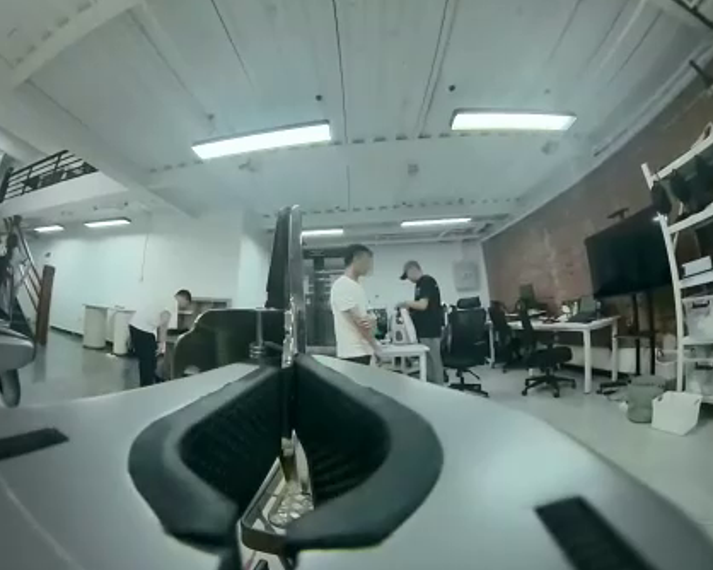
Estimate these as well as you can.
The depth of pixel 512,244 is 491 centimetres.
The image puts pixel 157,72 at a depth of 113 centimetres.
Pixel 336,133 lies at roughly 234 centimetres from the camera.
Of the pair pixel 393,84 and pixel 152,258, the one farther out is pixel 152,258.
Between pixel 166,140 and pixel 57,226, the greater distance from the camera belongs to pixel 57,226.
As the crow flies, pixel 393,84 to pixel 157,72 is 194 centimetres.
